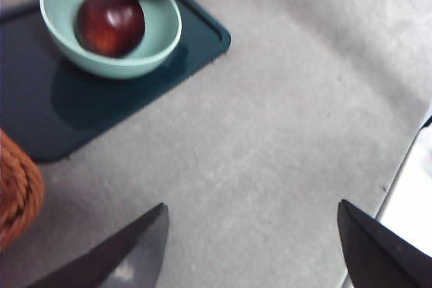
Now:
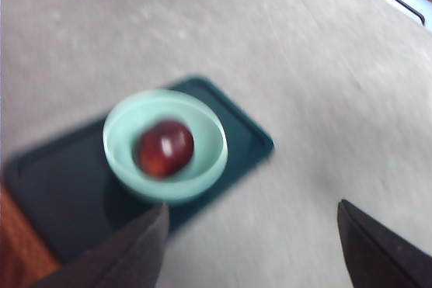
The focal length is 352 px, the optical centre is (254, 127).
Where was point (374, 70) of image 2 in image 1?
out of view
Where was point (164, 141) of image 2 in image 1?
[110, 14]
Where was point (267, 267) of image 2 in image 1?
[225, 147]
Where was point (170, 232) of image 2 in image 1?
[123, 113]
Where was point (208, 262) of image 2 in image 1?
[165, 142]
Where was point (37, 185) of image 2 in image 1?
out of view
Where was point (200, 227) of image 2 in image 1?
[156, 111]
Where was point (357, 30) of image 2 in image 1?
out of view
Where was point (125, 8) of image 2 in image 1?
out of view
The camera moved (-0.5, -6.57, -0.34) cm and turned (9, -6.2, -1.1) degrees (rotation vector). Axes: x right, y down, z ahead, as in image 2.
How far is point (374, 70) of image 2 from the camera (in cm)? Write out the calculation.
In image 1: out of view, so can't triangulate
Depth ≈ 66.7 cm
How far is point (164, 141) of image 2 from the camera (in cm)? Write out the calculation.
In image 1: (110, 14)
Lens distortion: small
Corrected for the turn = (110, 14) rotated by (-9, 6.2, 1.1) degrees = (159, 73)
Disparity in y = 73 - 141 = -68 px
Pixels from centre = 73 - 127 = -54 px
Depth = (focal length × move down - pixels from centre × move ahead) / disparity = (352 × (-6.57) - (-54) × (-0.34)) / (-68) = (-2312.64 - 18.36) / (-68) = -2331 / (-68) = 34.3 cm
